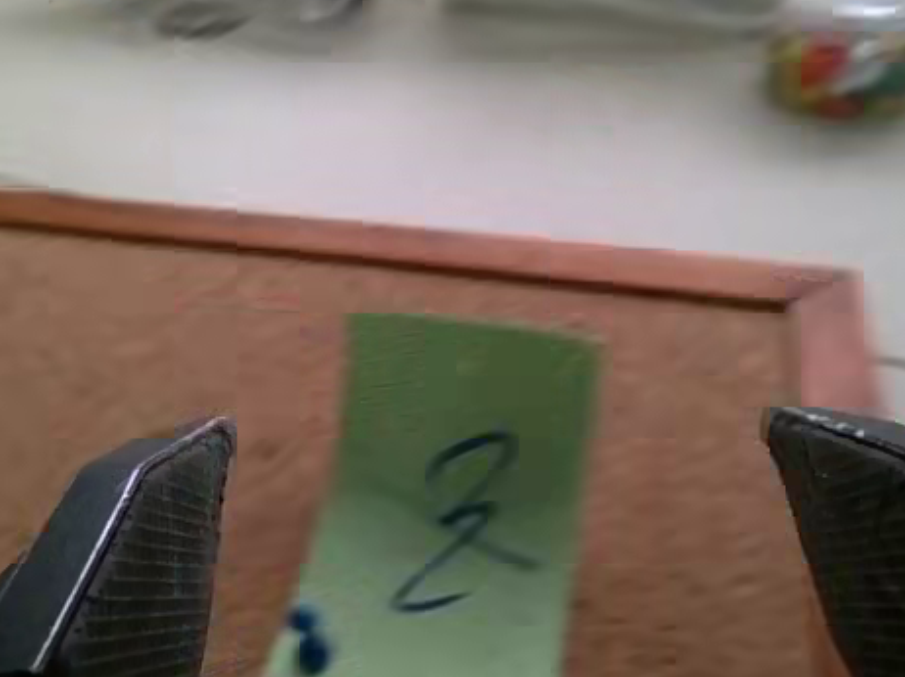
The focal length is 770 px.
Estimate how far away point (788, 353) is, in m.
0.19
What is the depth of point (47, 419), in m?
0.20
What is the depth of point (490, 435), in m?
0.15
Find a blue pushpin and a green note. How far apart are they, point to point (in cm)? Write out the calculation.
Blue pushpin: at (314, 652), depth ~ 14.1 cm
Green note: at (435, 578), depth ~ 15.0 cm
Gap across the image ~ 2.5 cm
Depth gap = 15.0 - 14.1 = 0.9 cm
Distance = sqrt(gap across the image**2 + depth gap**2) = sqrt(2.5**2 + 0.9**2) = 2.7 cm
